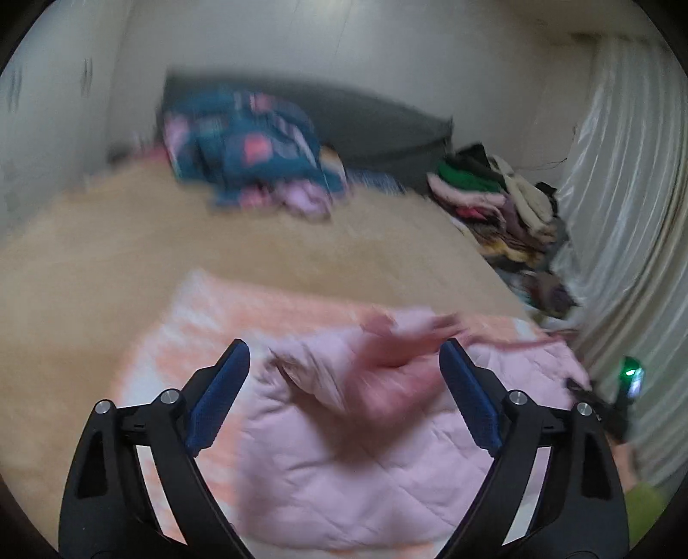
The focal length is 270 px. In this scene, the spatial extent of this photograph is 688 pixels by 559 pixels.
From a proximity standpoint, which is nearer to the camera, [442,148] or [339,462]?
[339,462]

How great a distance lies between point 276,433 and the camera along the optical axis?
0.856 feet

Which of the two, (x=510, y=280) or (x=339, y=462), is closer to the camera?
(x=339, y=462)

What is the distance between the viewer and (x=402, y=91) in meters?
1.558

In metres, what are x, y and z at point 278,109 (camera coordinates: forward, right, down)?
(1.040, -0.299, -0.778)

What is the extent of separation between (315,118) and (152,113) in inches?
53.02

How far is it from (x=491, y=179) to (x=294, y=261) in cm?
143.3

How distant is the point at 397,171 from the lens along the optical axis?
167.7 centimetres

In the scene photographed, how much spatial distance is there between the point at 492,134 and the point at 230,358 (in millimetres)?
2396

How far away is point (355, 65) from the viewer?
4.729 feet

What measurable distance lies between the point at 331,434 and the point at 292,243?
0.551 meters

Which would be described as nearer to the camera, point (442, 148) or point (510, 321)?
point (510, 321)

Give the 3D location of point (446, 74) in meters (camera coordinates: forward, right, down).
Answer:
(1.475, 0.801, -1.533)

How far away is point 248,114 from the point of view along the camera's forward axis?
96.3 cm

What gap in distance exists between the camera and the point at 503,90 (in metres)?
1.505

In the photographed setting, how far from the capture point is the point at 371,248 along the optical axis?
0.830m

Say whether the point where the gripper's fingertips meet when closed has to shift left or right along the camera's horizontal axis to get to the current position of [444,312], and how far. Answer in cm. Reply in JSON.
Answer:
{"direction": "right", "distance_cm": 25.9}

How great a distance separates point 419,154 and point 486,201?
1.908 ft

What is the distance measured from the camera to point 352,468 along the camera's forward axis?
24.8cm

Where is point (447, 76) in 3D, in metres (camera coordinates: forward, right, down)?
(1.482, 0.808, -1.522)

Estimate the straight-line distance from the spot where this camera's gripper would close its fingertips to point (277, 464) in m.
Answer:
0.213

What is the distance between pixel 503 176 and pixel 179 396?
190.9 centimetres

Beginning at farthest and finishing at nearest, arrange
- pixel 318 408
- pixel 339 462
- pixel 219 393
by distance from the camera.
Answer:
pixel 318 408
pixel 339 462
pixel 219 393

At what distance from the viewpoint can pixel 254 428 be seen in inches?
10.13

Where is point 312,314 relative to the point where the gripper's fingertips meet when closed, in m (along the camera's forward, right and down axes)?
(0.370, -0.056, 0.041)

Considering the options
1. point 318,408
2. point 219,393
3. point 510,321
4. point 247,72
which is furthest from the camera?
point 247,72

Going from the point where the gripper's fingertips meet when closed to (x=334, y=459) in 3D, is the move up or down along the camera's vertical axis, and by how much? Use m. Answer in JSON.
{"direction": "down", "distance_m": 0.182}
